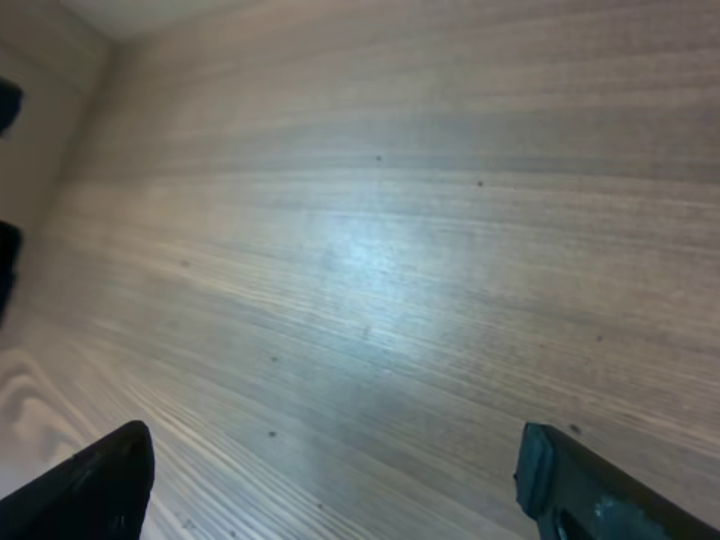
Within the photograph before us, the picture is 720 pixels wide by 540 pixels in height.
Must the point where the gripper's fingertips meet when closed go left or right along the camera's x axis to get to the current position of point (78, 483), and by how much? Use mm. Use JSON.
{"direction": "left", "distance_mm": 36}

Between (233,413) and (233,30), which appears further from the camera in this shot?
(233,30)

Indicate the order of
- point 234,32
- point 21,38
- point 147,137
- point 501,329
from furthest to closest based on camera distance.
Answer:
point 21,38 > point 147,137 > point 234,32 > point 501,329

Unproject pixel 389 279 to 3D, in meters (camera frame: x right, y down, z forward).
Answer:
(0.023, 0.008, 0.397)

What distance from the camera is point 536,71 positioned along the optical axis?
0.381 metres

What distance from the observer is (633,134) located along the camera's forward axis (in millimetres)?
327

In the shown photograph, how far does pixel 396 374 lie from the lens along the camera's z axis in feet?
1.210

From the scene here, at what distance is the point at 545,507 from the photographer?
0.088 meters

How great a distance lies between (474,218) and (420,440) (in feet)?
0.550

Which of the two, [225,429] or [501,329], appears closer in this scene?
[501,329]

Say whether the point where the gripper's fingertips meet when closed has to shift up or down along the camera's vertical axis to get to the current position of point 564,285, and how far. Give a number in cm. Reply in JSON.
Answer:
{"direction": "up", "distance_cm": 2.4}

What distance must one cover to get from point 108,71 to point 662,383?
0.945 metres

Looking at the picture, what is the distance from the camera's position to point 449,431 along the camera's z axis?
33.4cm

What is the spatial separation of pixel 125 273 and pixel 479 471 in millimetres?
505

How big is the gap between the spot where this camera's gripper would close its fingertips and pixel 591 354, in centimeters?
25.3

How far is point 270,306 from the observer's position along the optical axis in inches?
18.13

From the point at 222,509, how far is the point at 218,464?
0.038 m

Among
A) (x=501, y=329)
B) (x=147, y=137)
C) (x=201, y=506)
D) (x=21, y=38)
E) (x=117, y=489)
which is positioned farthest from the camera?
(x=21, y=38)

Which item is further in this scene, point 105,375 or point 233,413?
point 105,375

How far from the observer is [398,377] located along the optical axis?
367mm

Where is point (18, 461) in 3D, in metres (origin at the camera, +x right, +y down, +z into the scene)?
(-0.460, 0.258, 0.633)

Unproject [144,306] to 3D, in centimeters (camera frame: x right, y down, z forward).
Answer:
(-25.9, 4.4, 57.5)

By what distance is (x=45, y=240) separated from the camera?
0.790m

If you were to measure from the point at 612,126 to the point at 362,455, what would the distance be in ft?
0.961

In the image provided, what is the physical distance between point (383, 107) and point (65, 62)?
68.0 cm

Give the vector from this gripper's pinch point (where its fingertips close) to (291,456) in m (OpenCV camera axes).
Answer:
(-0.053, 0.119, 0.302)

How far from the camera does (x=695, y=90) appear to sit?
1.031ft
